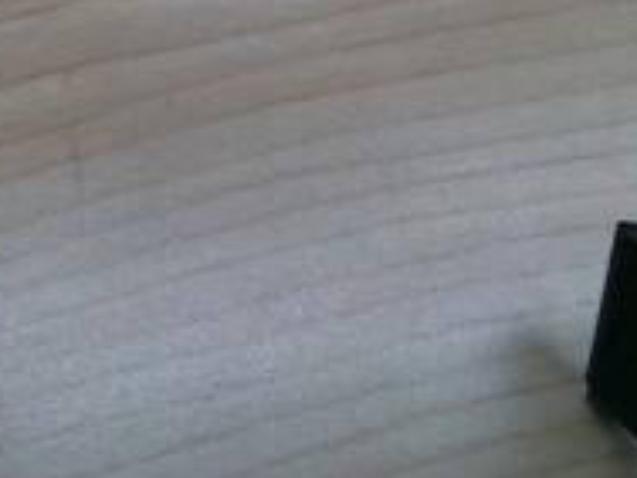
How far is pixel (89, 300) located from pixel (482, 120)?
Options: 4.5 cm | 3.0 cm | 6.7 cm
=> 6.7 cm
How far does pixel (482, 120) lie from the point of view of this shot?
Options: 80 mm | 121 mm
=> 121 mm
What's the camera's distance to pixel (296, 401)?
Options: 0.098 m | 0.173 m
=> 0.098 m
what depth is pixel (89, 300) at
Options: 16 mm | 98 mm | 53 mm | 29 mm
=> 98 mm
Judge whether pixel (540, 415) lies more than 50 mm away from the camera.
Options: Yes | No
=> Yes
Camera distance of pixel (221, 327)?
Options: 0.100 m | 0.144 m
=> 0.100 m
